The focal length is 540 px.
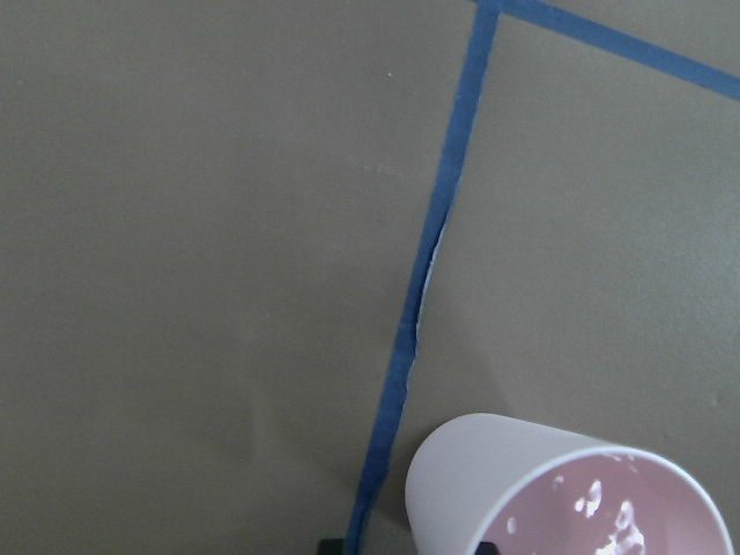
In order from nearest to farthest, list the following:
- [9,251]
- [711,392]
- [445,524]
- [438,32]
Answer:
[445,524], [9,251], [438,32], [711,392]

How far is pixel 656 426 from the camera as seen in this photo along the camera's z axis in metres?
0.230

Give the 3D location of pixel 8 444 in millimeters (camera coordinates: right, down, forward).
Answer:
(-125, 56, 184)

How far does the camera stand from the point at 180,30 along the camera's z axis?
195 mm

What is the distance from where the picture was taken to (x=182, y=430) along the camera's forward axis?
0.640 feet

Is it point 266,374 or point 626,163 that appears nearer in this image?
point 266,374

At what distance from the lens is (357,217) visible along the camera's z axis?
207mm

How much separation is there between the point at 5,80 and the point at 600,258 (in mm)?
234

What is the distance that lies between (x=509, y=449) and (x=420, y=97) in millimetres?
134

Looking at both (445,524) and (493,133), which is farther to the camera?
(493,133)

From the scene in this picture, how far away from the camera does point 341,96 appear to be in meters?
0.206

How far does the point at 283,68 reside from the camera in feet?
0.663

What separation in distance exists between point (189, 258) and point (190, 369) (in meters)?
0.040

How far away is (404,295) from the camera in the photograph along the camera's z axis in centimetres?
21.0

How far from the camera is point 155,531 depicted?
193 millimetres

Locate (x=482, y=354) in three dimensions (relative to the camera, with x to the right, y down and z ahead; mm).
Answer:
(45, 30, 216)

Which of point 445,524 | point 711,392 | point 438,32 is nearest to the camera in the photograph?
point 445,524

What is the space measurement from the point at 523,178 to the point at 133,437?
0.179m

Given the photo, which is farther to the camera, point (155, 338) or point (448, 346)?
point (448, 346)

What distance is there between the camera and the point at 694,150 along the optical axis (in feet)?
0.770

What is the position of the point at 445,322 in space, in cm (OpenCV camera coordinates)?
(3.0, 1.6, 21.3)

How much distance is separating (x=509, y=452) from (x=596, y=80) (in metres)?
0.159

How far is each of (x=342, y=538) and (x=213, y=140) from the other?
0.158 m
